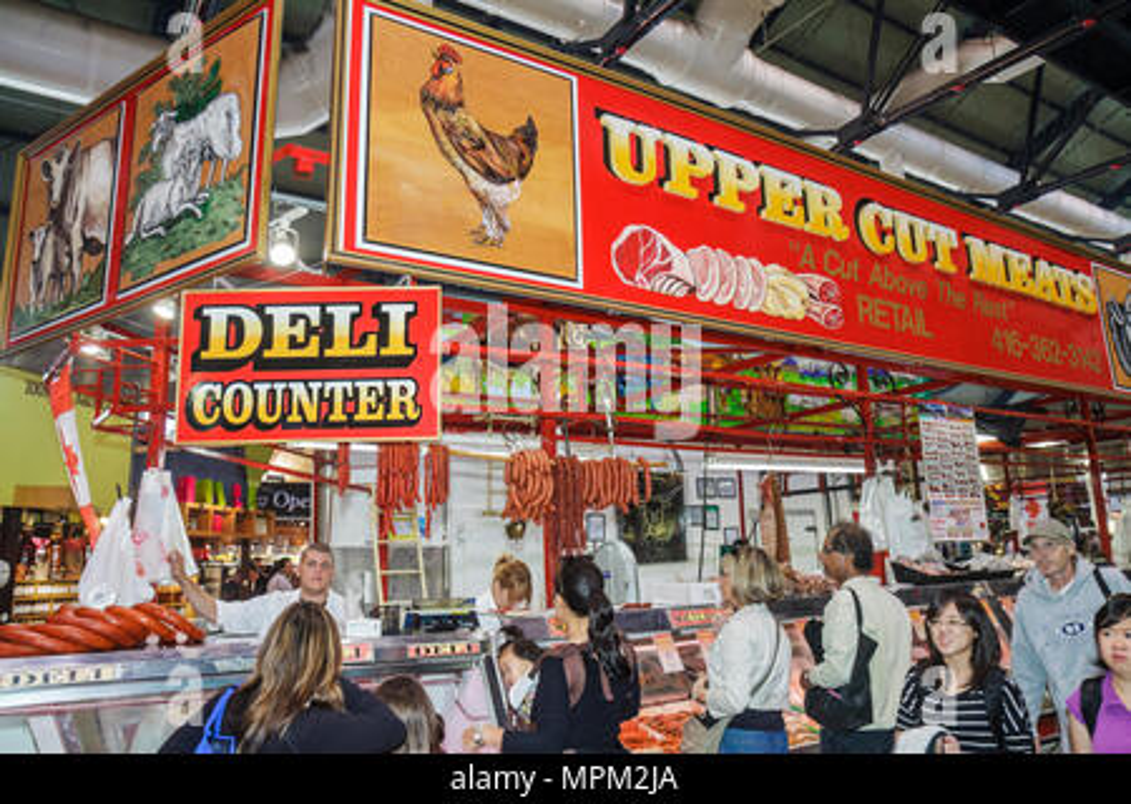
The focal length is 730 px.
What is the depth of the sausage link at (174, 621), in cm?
399.8
